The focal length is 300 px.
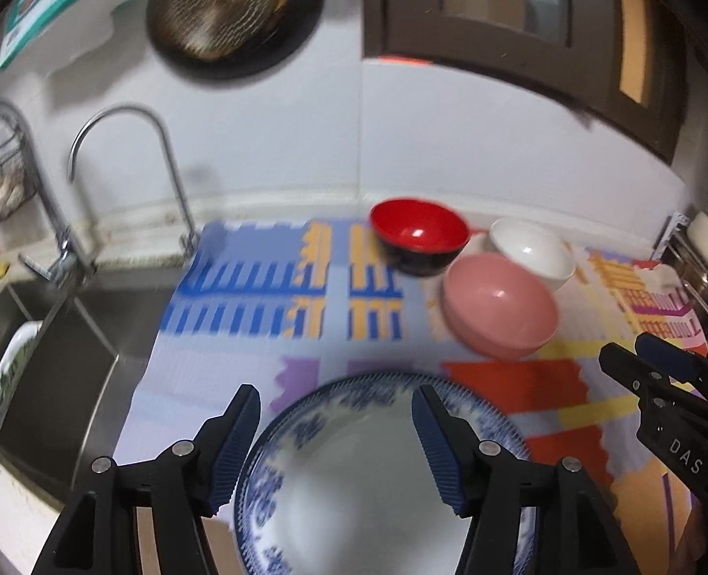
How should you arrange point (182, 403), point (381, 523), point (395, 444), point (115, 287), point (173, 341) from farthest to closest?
point (115, 287)
point (173, 341)
point (182, 403)
point (395, 444)
point (381, 523)

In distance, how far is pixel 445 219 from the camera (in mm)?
365

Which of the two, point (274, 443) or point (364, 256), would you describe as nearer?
point (274, 443)

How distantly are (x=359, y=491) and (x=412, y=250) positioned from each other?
0.735 feet

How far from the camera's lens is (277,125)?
34.5 centimetres

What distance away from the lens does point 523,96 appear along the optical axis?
0.303 metres

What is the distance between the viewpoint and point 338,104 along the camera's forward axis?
331 mm

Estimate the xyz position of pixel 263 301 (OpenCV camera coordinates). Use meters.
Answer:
(-0.100, 0.015, 0.321)

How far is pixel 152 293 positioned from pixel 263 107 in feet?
0.961

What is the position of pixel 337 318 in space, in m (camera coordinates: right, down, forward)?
(-0.017, 0.032, 0.306)

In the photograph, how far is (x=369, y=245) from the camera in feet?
1.306

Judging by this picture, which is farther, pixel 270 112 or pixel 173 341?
pixel 270 112

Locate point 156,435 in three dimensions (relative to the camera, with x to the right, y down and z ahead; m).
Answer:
(-0.174, 0.128, 0.199)

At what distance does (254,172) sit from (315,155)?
0.090 m

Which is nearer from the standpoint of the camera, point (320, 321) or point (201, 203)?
point (320, 321)

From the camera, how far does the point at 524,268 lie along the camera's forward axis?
29.9 centimetres

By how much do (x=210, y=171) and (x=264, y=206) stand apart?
0.329 feet

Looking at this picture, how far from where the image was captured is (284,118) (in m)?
0.339

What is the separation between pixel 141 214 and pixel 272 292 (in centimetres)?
30.5

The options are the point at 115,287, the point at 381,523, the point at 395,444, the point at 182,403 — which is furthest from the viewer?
the point at 115,287

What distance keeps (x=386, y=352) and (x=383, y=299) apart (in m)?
0.069

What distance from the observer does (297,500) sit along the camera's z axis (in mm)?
161

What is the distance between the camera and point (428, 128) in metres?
0.352
